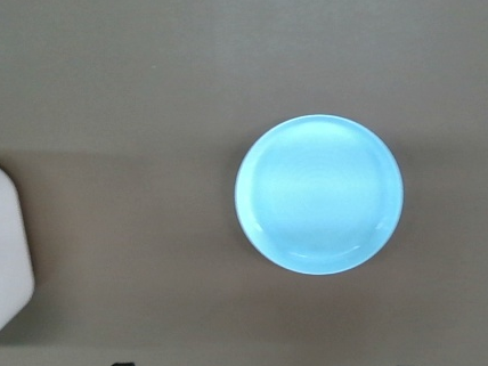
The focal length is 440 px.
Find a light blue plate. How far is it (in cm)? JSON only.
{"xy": [317, 183], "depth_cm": 50.1}
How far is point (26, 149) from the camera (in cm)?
50.3
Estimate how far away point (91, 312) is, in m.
0.566
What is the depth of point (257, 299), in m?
0.552
